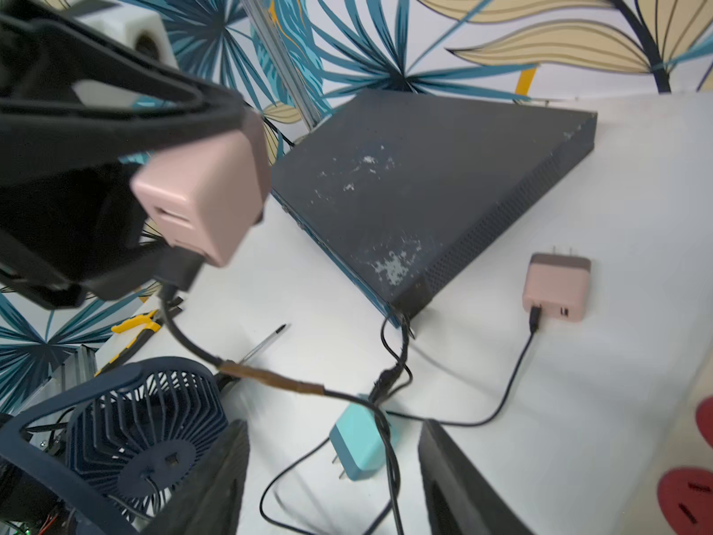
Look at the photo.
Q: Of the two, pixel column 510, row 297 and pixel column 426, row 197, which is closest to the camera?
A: Pretty sure it's pixel column 510, row 297.
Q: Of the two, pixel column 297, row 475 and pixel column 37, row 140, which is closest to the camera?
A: Pretty sure it's pixel column 37, row 140.
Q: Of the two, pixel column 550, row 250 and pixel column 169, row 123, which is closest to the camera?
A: Pretty sure it's pixel column 169, row 123.
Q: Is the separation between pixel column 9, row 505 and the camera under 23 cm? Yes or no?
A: No.
